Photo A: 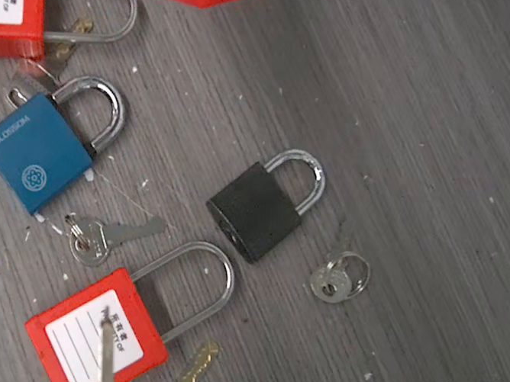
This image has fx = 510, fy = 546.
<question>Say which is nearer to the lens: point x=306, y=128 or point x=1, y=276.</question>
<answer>point x=1, y=276</answer>
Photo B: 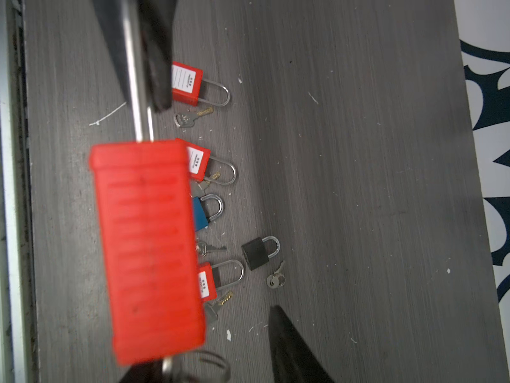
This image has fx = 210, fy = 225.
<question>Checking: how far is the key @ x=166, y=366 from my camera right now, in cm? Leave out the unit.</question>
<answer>6.1</answer>
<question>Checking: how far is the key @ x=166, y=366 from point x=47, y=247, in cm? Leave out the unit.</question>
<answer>25.4</answer>
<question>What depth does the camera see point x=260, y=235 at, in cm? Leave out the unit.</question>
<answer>29.9</answer>
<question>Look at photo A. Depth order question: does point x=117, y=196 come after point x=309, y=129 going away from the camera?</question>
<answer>No</answer>
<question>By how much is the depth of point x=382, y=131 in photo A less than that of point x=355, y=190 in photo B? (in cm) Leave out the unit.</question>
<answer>9.1</answer>
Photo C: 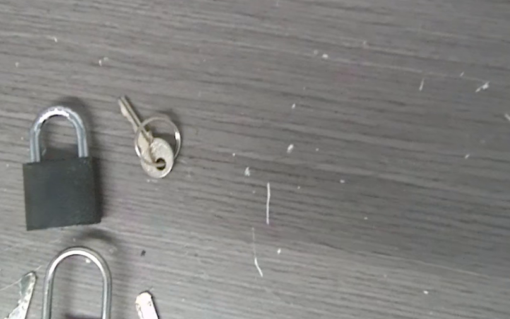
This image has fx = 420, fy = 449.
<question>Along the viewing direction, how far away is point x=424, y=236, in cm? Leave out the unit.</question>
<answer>19.1</answer>
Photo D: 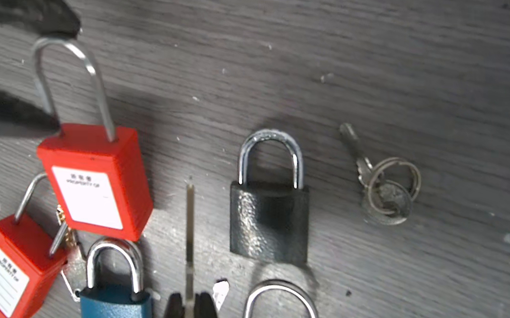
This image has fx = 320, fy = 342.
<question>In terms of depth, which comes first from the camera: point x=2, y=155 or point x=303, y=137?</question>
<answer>point x=303, y=137</answer>
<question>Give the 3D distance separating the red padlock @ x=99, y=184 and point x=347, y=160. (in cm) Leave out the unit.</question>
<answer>10.1</answer>
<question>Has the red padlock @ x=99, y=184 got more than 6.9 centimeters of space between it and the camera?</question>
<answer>Yes</answer>
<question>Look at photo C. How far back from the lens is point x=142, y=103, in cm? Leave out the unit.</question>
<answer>19.2</answer>
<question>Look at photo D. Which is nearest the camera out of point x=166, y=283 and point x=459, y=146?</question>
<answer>point x=459, y=146</answer>
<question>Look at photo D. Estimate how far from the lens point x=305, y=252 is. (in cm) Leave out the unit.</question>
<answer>13.8</answer>
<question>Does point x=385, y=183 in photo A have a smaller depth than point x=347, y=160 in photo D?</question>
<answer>No</answer>
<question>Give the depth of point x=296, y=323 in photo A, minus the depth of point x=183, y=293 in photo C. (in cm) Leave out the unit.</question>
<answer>4.8</answer>
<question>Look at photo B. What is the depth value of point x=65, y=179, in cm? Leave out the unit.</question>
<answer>22.2</answer>
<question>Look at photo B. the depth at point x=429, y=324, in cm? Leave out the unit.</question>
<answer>38.9</answer>
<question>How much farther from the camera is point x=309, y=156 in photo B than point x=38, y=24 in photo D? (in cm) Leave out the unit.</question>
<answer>24.2</answer>
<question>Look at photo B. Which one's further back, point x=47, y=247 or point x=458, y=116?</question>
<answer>point x=458, y=116</answer>
